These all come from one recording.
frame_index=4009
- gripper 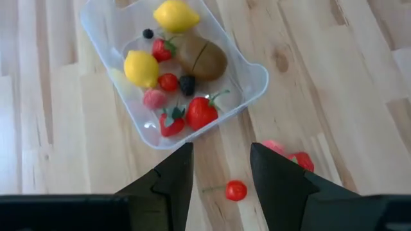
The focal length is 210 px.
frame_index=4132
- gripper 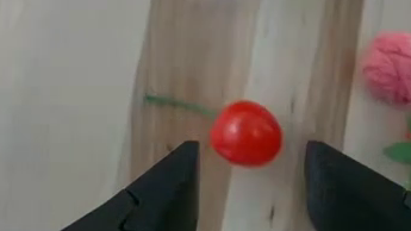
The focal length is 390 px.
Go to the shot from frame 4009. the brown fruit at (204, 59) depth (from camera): 24.5 centimetres.
